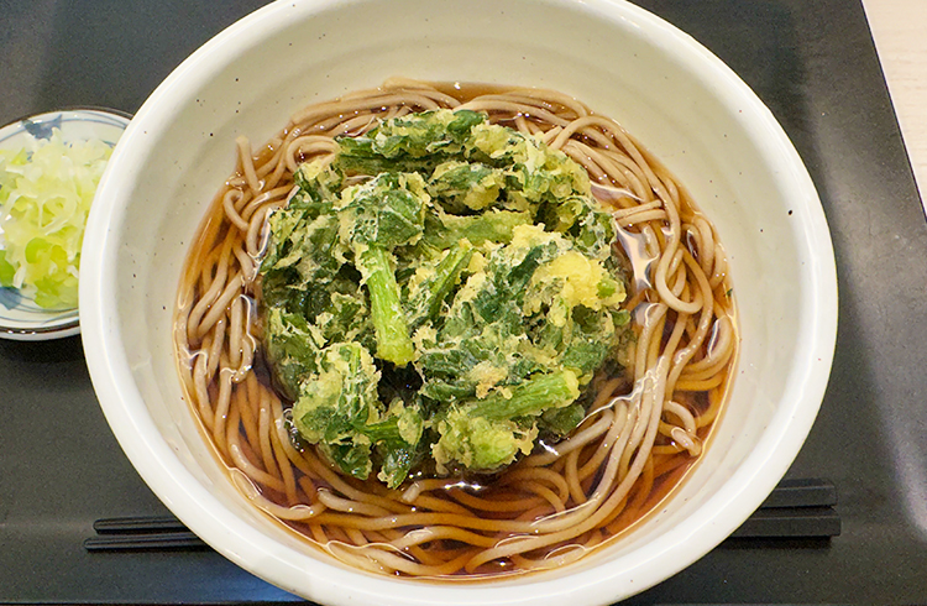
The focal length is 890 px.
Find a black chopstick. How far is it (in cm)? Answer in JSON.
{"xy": [764, 522], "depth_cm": 26.7}
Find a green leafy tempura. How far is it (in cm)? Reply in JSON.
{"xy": [438, 296], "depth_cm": 22.4}
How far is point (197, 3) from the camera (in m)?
0.372
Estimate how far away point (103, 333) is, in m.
0.220
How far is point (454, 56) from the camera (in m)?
0.287
